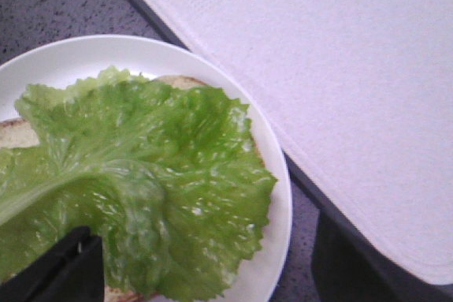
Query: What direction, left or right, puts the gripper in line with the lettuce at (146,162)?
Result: left
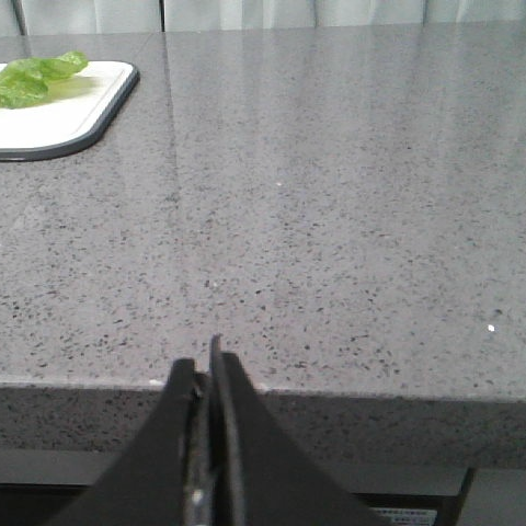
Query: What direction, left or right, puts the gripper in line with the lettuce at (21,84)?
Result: left
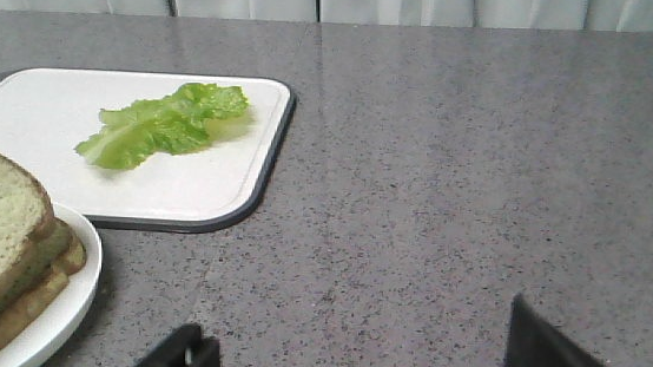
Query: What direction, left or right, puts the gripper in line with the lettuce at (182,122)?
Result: left
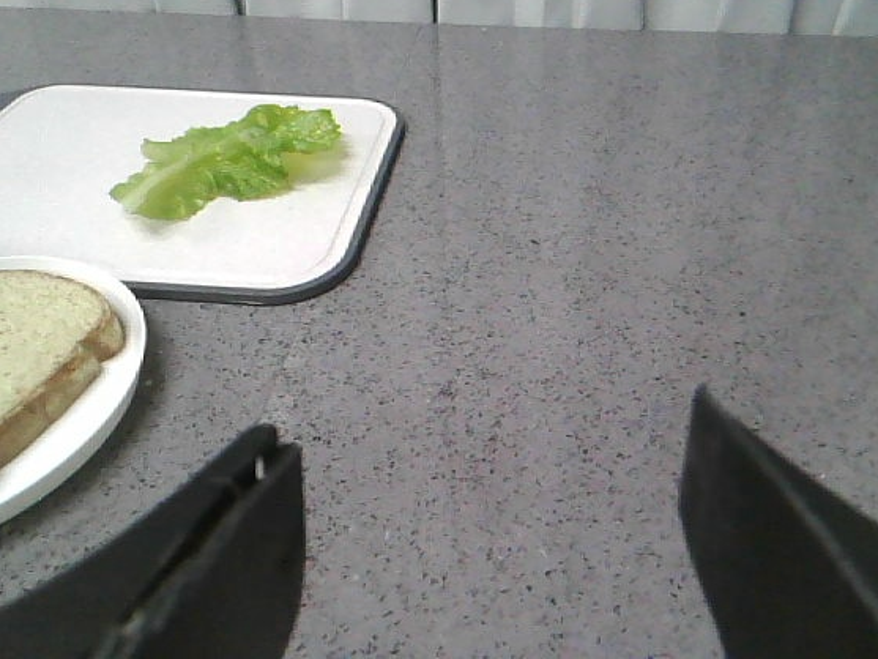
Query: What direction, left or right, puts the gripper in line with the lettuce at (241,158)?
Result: left
